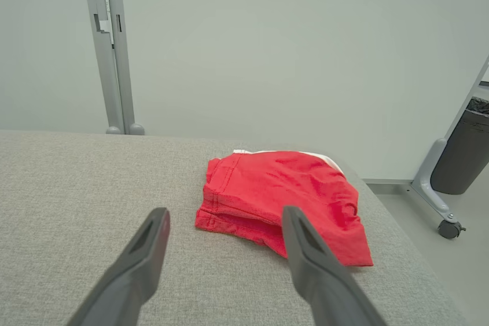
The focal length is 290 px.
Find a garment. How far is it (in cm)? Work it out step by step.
Pixel: (263, 180)
Edge pixels: (203, 191), (357, 213)
Size in pixels = √((357 - 203)² + (213 - 191)²) = 156 px
Actual size ≈ 15.0 cm
Depth = focal length × actual size / size in pixels = 290 × 15.0 / 156 = 27.9 cm
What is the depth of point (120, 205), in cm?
30.0
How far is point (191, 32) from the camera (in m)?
0.645
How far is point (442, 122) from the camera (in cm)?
83.0
